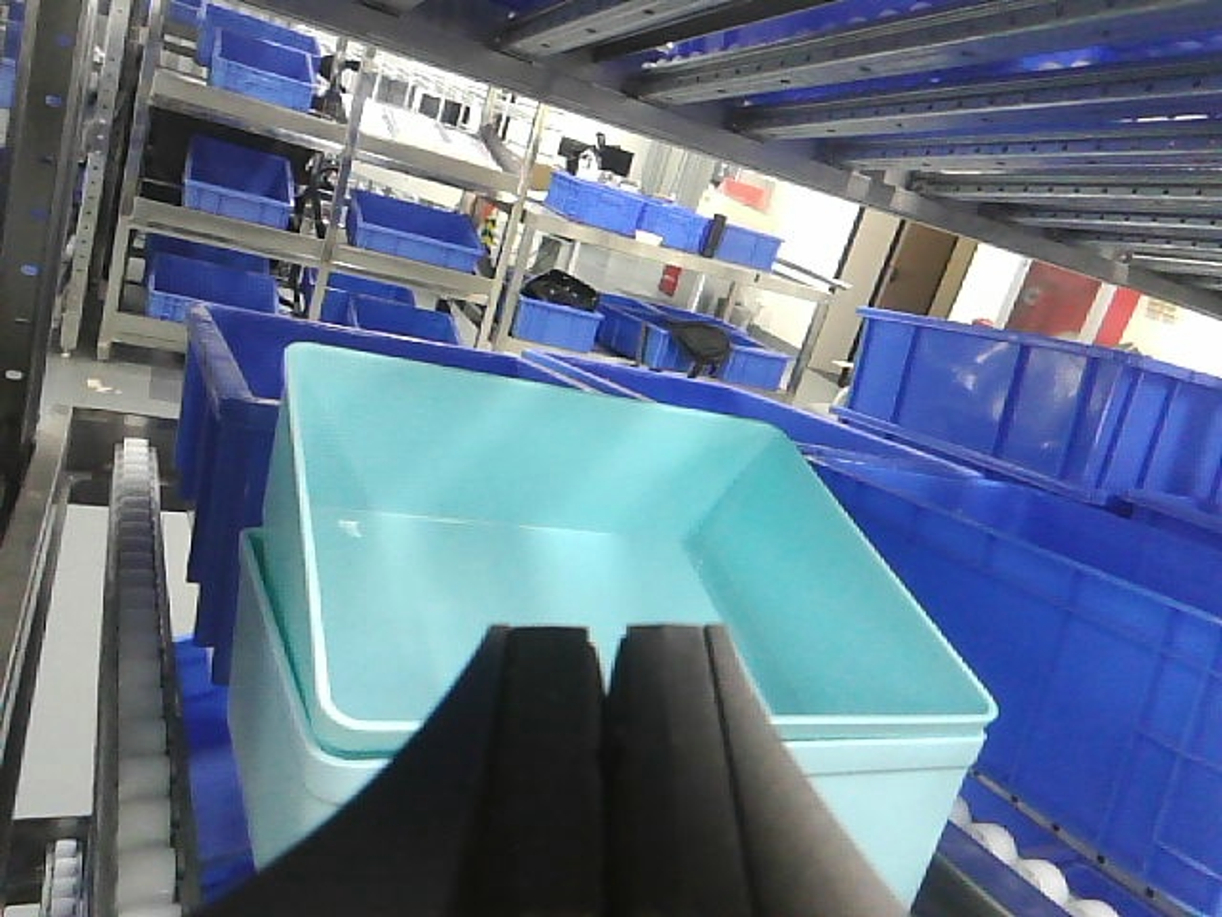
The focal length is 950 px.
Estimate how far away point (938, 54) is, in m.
0.718
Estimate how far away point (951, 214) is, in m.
1.236
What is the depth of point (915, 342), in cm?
122.1
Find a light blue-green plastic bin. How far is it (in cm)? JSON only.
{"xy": [472, 501], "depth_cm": 57.9}
